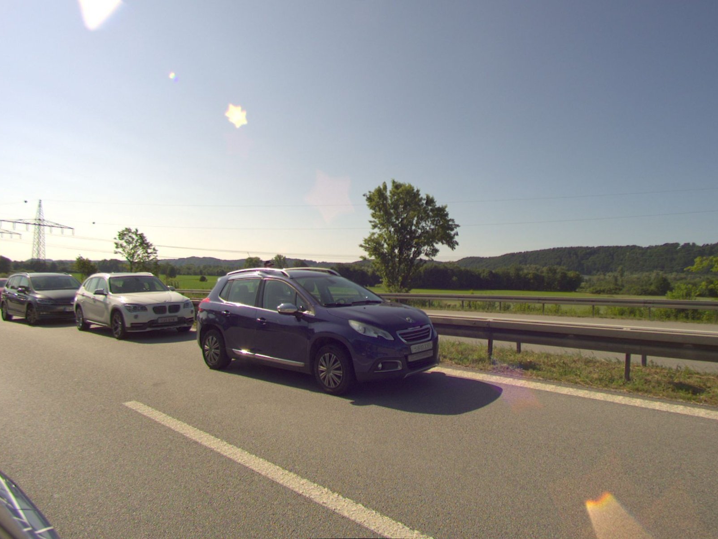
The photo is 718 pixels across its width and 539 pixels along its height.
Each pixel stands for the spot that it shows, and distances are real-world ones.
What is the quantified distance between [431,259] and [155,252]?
166 feet

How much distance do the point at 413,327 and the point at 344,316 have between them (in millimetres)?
912

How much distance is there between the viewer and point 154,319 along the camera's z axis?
10.5 m

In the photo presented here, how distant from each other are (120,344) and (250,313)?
5.13 metres

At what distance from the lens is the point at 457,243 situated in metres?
29.6

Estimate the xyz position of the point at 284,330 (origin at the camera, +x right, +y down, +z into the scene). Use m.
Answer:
(-0.97, 0.78, 5.89)

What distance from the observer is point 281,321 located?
5920 mm

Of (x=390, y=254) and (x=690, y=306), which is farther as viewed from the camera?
(x=390, y=254)

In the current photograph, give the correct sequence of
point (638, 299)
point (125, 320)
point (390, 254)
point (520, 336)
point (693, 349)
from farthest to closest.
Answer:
point (390, 254) → point (638, 299) → point (125, 320) → point (520, 336) → point (693, 349)

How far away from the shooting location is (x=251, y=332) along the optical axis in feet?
20.8

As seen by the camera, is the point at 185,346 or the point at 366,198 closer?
the point at 185,346

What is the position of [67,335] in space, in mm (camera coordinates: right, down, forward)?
(-7449, 1644, 11523)

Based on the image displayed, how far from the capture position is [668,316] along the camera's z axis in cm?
1872

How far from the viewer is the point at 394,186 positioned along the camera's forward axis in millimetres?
31515

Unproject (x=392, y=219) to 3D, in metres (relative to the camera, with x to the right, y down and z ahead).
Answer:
(2.57, -3.71, 34.17)

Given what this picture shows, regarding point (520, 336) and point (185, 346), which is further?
point (185, 346)

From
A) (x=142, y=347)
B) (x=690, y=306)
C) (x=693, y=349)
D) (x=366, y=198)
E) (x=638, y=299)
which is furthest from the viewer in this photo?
(x=366, y=198)

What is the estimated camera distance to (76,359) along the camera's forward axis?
26.5 ft

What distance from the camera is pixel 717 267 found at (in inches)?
737

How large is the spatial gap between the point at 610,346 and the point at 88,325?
493 inches

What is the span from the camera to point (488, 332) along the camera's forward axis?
690 cm

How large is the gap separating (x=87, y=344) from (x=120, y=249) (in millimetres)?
62205

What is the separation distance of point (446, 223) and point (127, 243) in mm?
51397
